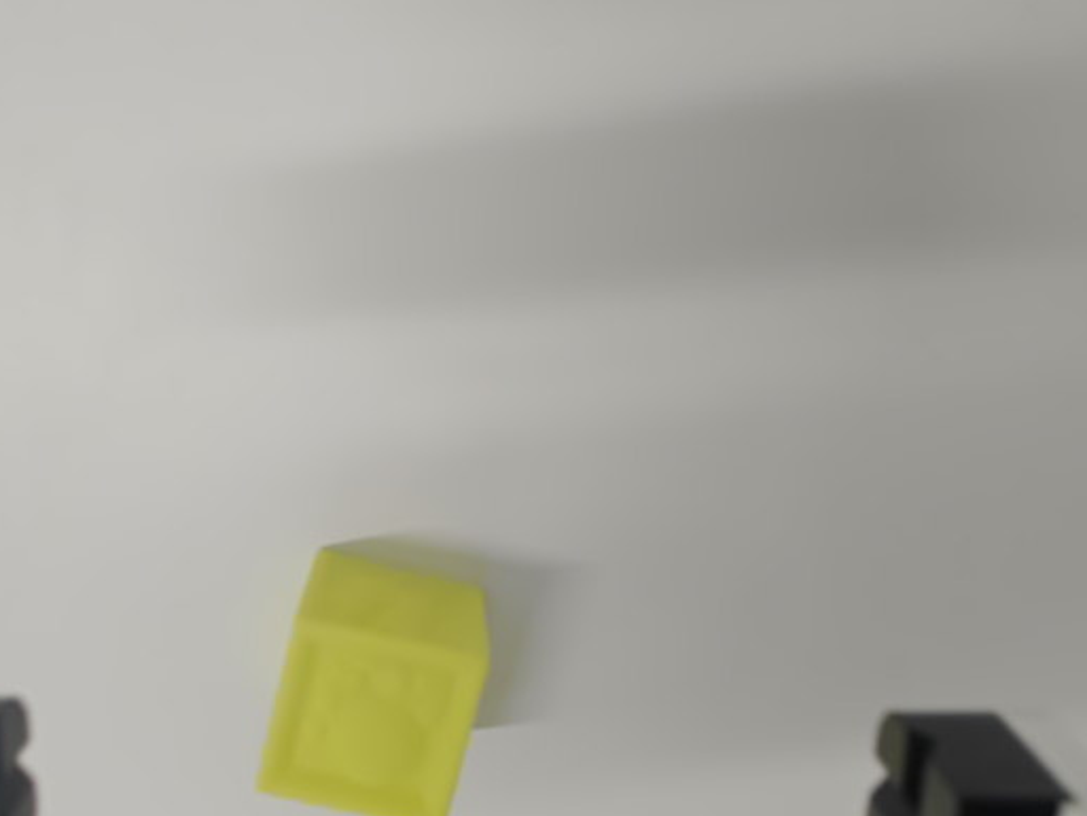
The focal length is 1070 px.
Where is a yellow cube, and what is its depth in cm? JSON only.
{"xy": [386, 666], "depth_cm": 29.1}
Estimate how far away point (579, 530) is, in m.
0.34
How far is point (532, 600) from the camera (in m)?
0.34
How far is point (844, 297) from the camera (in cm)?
31.7
